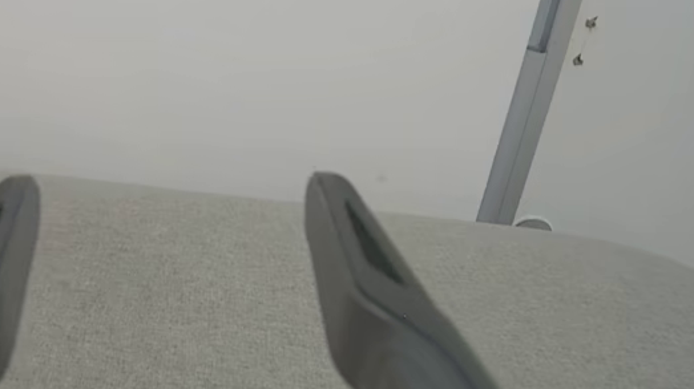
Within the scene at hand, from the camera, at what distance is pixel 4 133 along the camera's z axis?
1.952 ft

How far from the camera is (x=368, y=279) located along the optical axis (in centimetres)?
8.9

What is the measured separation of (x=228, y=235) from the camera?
0.44 meters

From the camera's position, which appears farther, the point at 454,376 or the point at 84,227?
the point at 84,227

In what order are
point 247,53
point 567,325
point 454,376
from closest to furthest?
1. point 454,376
2. point 567,325
3. point 247,53

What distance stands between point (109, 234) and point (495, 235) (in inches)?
11.07

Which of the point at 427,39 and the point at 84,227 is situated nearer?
the point at 84,227

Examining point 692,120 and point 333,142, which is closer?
point 333,142

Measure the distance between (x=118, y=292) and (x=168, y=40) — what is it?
1.004 ft

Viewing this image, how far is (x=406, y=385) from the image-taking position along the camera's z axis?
0.08 m

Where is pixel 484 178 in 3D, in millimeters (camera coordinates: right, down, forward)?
(132, -19, 730)

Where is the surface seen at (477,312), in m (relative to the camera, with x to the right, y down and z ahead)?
(0.071, 0.065, 0.430)

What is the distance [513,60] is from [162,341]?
45.6 centimetres

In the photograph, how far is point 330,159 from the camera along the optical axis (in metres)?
0.68

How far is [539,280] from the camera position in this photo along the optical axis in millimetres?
488

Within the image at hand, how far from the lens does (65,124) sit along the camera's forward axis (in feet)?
1.98

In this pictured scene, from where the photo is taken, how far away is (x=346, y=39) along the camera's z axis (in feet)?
2.04

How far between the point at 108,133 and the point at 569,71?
1.526 ft

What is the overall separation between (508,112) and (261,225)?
12.83 inches

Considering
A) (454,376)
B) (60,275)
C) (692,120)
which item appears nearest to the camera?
(454,376)

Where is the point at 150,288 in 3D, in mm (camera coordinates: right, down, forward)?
(-106, 54, 365)

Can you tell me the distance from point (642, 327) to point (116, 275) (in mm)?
315

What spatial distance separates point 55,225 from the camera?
0.40 m
